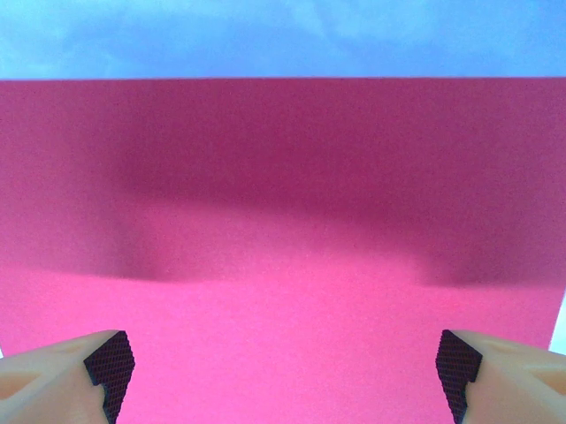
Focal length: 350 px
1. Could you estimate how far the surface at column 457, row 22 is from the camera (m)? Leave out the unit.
0.086
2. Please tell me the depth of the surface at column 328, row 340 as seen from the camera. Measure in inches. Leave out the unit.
4.7
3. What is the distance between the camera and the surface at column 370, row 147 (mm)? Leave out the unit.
96
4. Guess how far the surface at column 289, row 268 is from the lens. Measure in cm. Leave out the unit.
11.0
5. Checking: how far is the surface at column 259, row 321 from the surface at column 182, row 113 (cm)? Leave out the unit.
7.0
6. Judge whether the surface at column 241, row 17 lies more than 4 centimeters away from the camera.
yes
